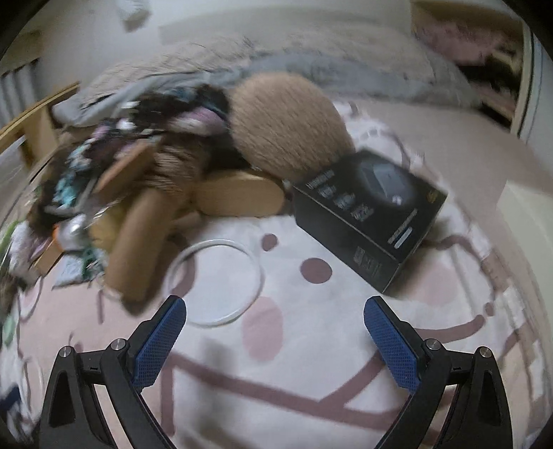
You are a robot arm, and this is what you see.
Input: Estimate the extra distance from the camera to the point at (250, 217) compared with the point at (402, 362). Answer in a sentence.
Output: The depth of the point at (250, 217) minus the depth of the point at (402, 362) comes out to 15.4 centimetres.
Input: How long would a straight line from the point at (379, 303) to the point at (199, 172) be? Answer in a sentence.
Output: As the crow flies, the point at (379, 303) to the point at (199, 172) is 17.7 centimetres.
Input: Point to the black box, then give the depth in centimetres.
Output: (372, 214), 14.1 centimetres
